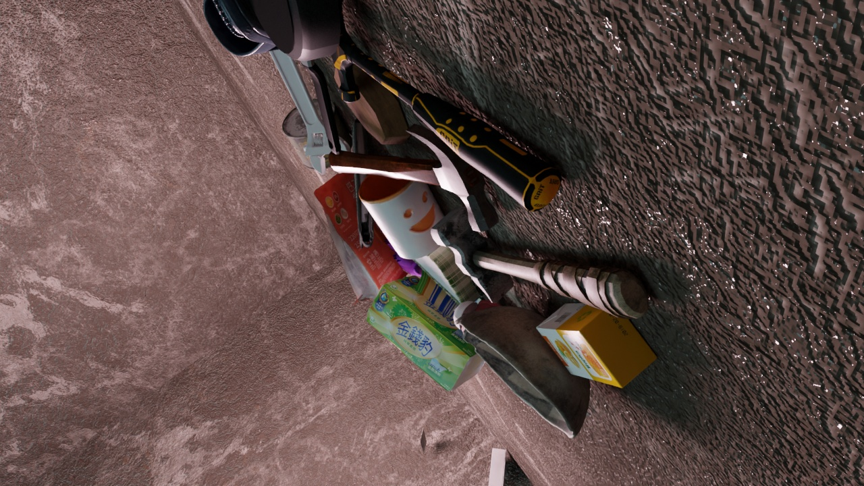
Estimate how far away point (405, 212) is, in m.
0.755
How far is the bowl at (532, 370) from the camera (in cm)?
69.4
